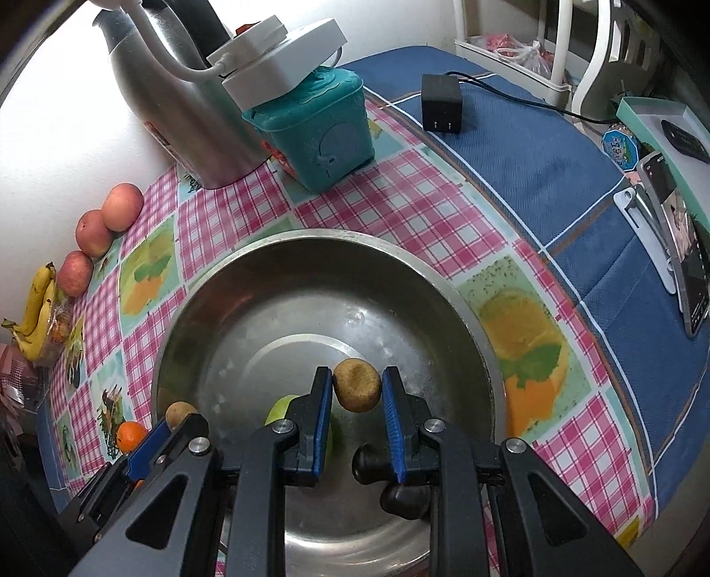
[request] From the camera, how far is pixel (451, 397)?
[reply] 14.3 cm
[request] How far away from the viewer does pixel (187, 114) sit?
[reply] 16.7 cm
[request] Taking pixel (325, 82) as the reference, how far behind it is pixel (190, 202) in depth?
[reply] 12.6 cm
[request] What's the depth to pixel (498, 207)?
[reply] 18.0 cm
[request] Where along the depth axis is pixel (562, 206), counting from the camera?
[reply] 16.8 cm
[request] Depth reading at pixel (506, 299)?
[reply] 15.9 cm
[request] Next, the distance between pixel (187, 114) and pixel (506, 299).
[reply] 30.3 cm
